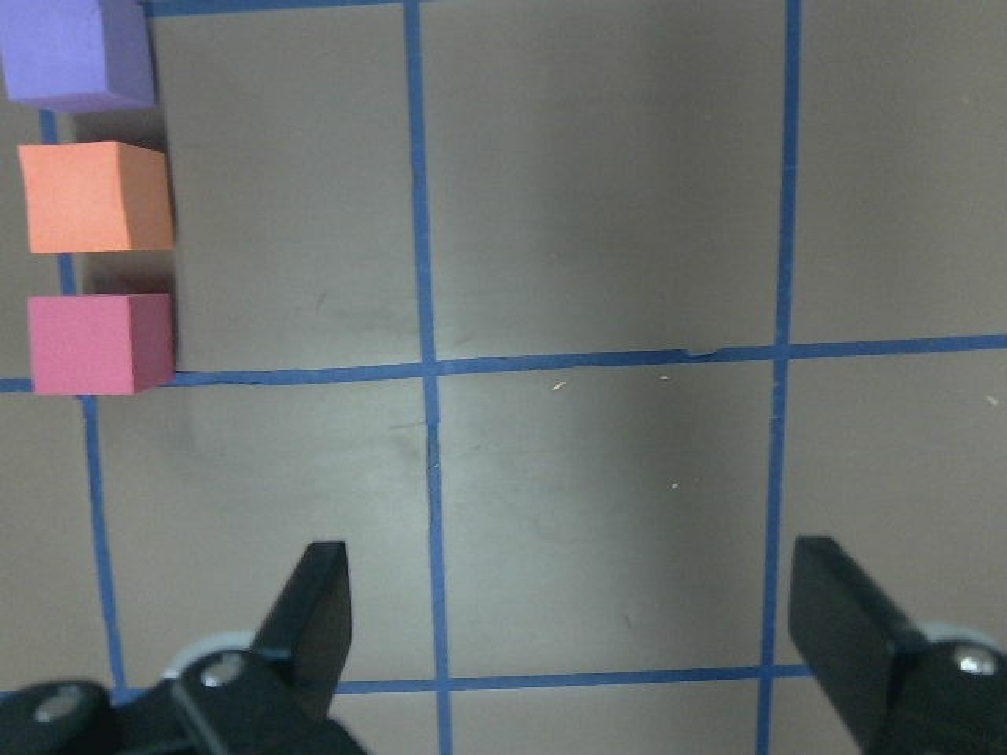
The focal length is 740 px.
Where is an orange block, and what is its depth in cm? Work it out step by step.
Location: (96, 195)
Opposite edges: (94, 144), (98, 250)
Size in the image = √((98 - 94)² + (250 - 144)²) = 106 px
True size ≈ 6.1 cm
Distance from the camera = focal length · true size / size in the image = 740 · 6.1 / 106 = 42.6 cm
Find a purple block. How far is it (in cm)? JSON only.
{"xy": [74, 54], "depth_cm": 41.0}
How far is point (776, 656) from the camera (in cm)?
54.5
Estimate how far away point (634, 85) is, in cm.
46.9
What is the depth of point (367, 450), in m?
0.514
